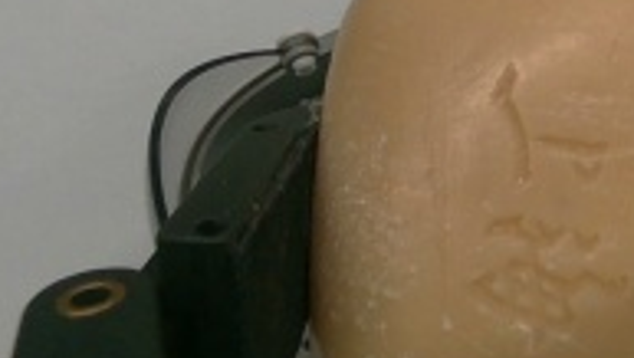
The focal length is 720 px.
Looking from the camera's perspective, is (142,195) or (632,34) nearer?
(632,34)

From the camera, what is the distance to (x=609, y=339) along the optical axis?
0.222 feet

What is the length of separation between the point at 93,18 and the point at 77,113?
0.118ft

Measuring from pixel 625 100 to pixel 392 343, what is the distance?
36 millimetres

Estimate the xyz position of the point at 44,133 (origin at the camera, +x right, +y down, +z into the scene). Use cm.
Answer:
(-7.8, -1.4, 22.7)

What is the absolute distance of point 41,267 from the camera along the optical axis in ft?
0.682

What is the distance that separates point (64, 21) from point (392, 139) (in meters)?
0.194

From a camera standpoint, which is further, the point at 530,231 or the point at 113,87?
the point at 113,87

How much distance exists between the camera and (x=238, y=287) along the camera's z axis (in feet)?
0.230

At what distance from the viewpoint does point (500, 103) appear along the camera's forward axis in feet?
0.242

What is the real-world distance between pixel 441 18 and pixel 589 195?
2.6cm

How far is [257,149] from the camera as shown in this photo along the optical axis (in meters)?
0.088

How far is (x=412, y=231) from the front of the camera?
75 millimetres

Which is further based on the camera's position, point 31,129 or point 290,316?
point 31,129

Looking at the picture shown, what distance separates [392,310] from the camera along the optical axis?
74mm

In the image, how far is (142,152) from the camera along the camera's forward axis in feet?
0.719

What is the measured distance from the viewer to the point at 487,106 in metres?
0.074

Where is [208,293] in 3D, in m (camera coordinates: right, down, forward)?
(-0.010, 0.011, 0.071)

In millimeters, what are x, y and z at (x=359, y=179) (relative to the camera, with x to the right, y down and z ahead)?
(5, 0, 80)
